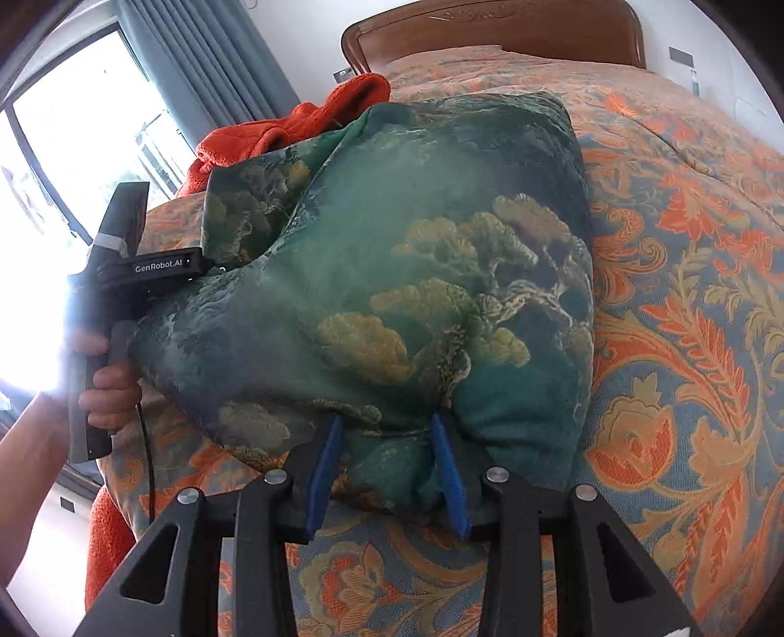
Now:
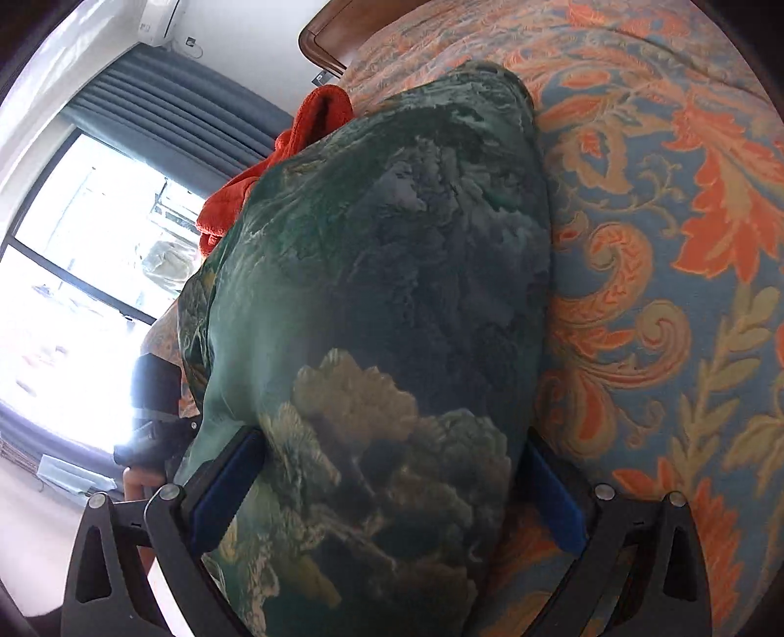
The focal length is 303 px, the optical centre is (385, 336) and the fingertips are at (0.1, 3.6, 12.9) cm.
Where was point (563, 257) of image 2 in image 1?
[594, 218]
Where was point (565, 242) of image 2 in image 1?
[594, 211]
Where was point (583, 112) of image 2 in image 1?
[606, 159]
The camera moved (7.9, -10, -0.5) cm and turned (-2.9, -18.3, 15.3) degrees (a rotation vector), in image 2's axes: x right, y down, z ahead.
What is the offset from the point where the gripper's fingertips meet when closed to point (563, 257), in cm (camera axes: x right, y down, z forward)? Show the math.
In image 1: (594, 218)
Lens distortion: too large to triangulate
Estimated depth ≈ 11.1 cm
Right of the camera ≈ 7.7 cm
Down from the camera ≈ -3.4 cm
Offset = (right, down, depth) - fingertips = (7.7, -3.4, 11.1) - (0.1, 3.6, 12.9) = (7.6, -7.0, -1.8) cm
If I closed now, would that point be between the fingertips? no
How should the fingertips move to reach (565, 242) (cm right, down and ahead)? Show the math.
In image 1: (594, 211)
Lens distortion: too large to triangulate
Estimated depth ≈ 11.2 cm
Right of the camera ≈ 8.0 cm
Down from the camera ≈ -4.2 cm
Offset = (right, down, depth) - fingertips = (8.0, -4.2, 11.2) - (0.1, 3.6, 12.9) = (7.9, -7.8, -1.7) cm
If I closed now, would that point be between the fingertips? no
